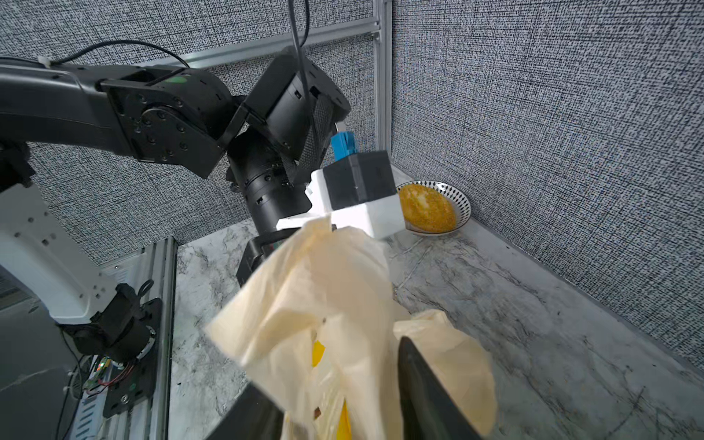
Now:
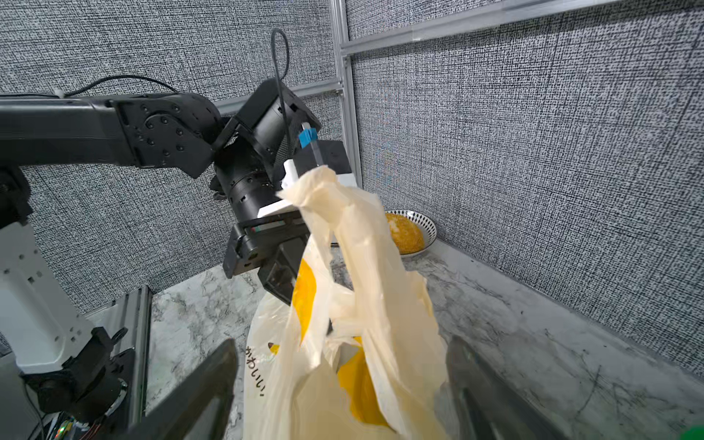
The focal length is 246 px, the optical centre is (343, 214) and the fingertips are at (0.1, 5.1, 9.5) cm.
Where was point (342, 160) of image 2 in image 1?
[387, 178]
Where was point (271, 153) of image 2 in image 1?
[289, 147]
